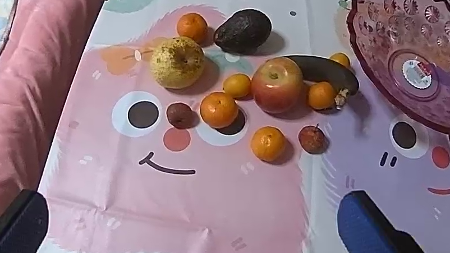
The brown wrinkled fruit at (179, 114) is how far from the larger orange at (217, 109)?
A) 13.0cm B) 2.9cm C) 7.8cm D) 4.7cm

D)

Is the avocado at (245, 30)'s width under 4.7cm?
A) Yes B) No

B)

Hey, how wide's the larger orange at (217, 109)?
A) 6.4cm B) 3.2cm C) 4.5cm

C)

